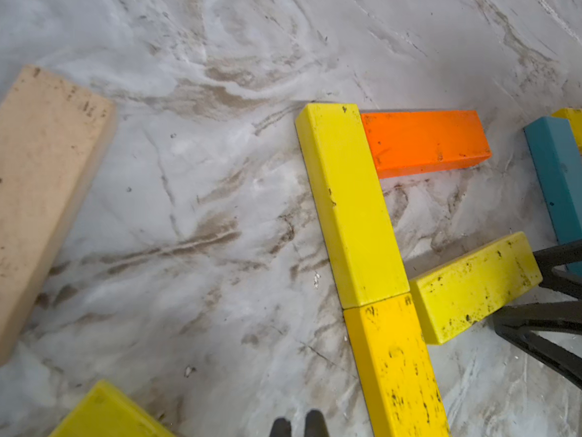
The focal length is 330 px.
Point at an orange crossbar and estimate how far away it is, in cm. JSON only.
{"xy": [418, 141], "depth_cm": 17.5}
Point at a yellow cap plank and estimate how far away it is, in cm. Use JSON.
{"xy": [392, 358], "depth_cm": 13.8}
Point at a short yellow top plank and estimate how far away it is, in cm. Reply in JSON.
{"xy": [467, 288], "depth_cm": 16.4}
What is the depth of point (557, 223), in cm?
22.3
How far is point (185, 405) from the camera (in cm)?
11.8
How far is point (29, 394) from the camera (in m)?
0.10
